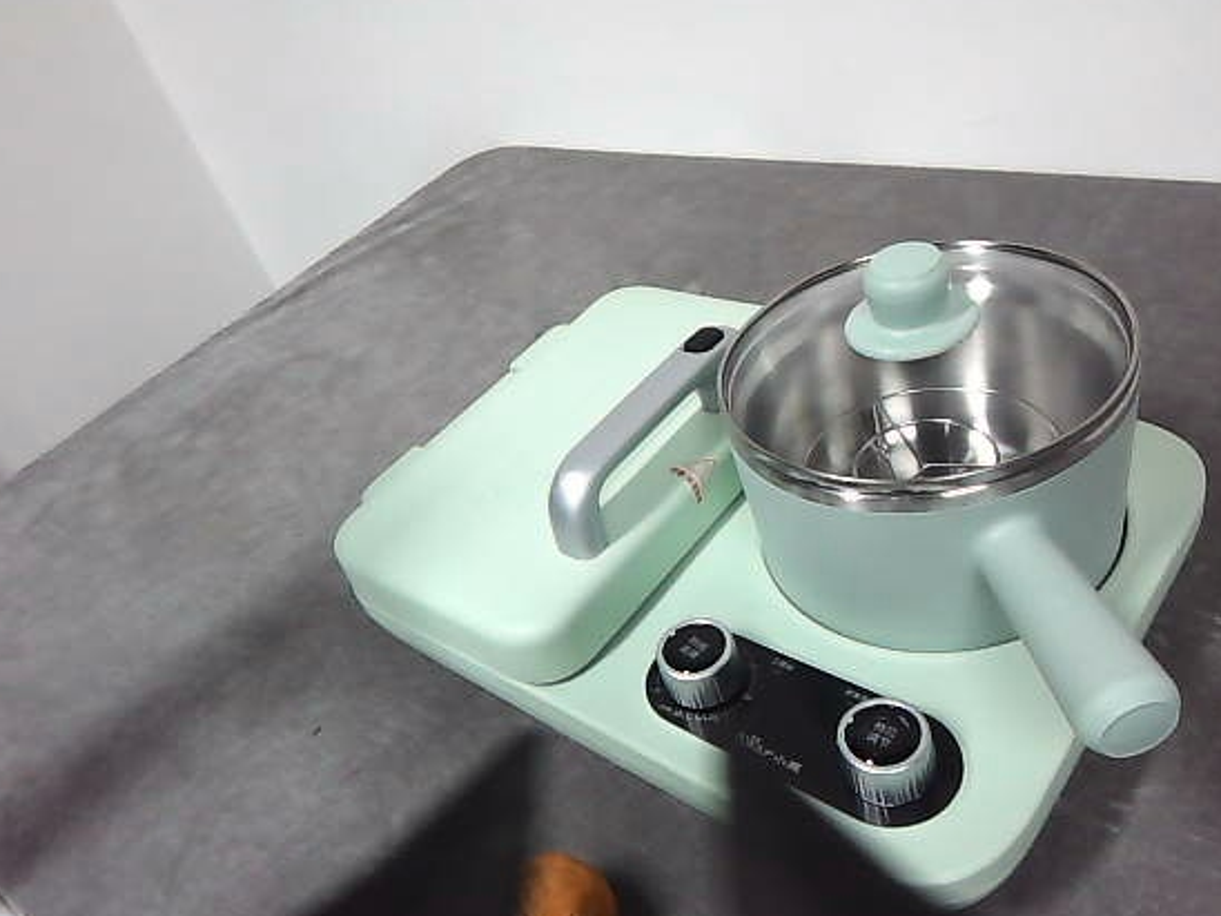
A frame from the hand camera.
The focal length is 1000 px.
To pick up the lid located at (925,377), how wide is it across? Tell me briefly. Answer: roughly 3.9 inches
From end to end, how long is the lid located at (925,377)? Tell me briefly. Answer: Roughly 6.2 inches at its longest.
